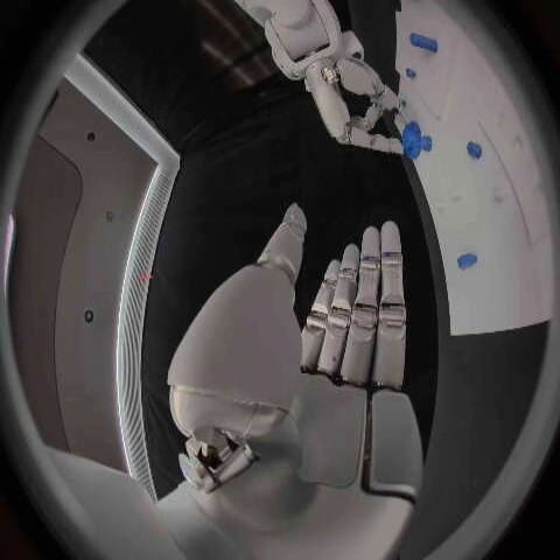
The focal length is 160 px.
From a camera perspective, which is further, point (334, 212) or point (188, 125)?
point (188, 125)

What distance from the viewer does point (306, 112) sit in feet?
2.826

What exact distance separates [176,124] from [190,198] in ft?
2.115

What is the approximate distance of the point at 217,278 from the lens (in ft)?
2.701

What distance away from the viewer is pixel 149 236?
114.4 cm

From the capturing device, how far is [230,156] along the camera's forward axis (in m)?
1.031

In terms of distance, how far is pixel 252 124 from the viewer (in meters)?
1.030

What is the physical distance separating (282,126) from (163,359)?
151.4cm

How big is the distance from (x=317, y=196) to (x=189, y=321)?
891 millimetres

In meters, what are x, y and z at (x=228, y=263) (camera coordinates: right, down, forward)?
(-0.292, -0.072, 0.819)

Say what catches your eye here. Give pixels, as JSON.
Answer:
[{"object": "gear", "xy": [412, 140]}]

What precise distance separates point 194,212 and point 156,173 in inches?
28.09

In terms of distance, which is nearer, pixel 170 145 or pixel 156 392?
pixel 156 392

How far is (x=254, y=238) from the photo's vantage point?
792 millimetres

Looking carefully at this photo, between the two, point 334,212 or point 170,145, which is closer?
point 334,212

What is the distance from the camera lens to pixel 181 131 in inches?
41.81

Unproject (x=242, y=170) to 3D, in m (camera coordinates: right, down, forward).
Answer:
(-0.270, -0.580, 0.945)

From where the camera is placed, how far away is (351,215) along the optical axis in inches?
24.86
